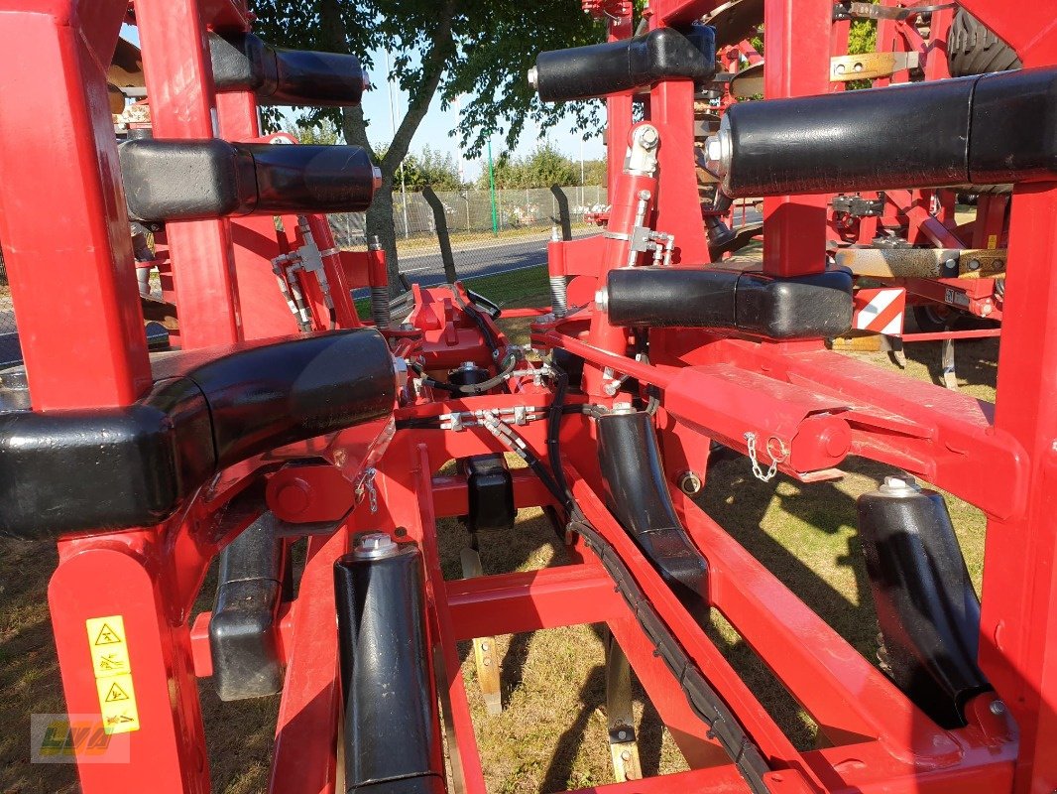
For the log: distance between the surface at x=15, y=391 and the yellow warning sticker at x=112, y=673? A rough figure will do.
I get 0.4m.
For the log: distance between the cultivator tine at x=484, y=646 and the black hydraulic hose at x=557, y=442? A rough figure will do.
I get 0.6m.
For the log: distance between the black rubber bumper at x=240, y=179 and the surface at x=810, y=79? A rough figure will do.
I get 1.0m.
For the log: distance between the surface at x=281, y=418 and the surface at x=1038, y=372? A rough figure will do.
I get 1.1m.
Do you think the cultivator tine at x=484, y=646 or the black rubber bumper at x=240, y=179 is closer to the camera?
That would be the black rubber bumper.
The yellow warning sticker at x=112, y=673 — depth? A rough figure will do.
Roughly 1.4m from the viewpoint.
